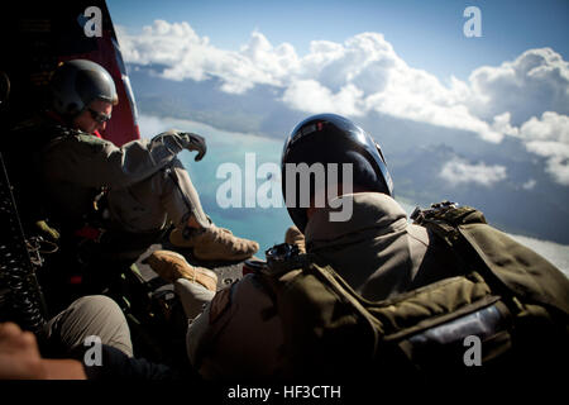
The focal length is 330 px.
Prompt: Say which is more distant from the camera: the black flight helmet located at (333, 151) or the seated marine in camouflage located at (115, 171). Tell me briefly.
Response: I'd go with the seated marine in camouflage.

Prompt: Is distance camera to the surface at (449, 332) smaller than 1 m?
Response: Yep

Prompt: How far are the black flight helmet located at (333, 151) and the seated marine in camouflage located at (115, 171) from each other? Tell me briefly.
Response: Just about 0.90 m.

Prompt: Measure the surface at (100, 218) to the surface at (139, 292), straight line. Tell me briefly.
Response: About 0.36 m, straight-line.

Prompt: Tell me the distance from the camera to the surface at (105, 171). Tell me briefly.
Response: Close to 1.32 m.

